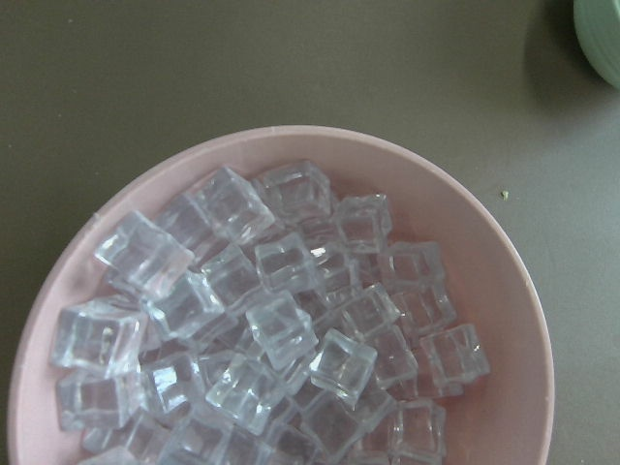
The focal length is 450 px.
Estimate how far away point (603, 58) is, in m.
0.29
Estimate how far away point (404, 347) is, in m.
0.22
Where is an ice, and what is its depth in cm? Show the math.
Location: (147, 259)
Endpoints: (113, 232), (175, 280)
Size in the image = √((175 - 113)² + (280 - 232)²) = 78 px
Physical size ≈ 2.8 cm
Distance = focal length × physical size / size in the image = 450 × 2.8 / 78 = 16.2 cm
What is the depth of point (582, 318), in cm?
30.4
